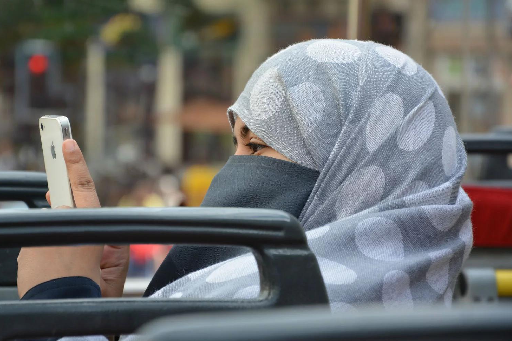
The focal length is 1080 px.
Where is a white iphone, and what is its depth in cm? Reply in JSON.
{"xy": [55, 158], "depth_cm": 113.2}
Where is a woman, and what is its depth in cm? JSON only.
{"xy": [327, 179], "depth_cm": 115.2}
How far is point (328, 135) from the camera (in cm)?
116.8
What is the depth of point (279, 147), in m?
1.193
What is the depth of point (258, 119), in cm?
121.2
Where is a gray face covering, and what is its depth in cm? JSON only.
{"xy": [239, 194], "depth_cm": 117.2}
